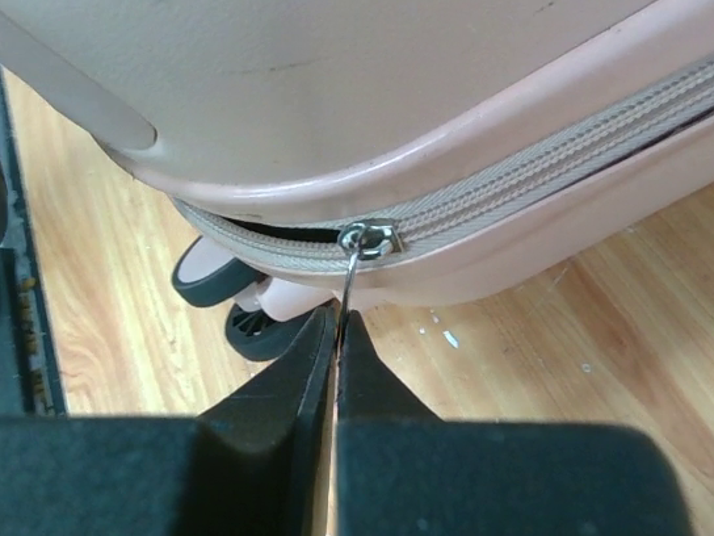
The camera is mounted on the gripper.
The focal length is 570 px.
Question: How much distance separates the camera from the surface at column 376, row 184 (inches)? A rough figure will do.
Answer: Around 4 in.

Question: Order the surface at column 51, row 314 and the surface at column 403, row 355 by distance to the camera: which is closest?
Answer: The surface at column 403, row 355.

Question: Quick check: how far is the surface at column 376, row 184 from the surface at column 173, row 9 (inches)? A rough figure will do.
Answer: Around 2 in.

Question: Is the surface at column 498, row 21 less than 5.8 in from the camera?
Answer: Yes.

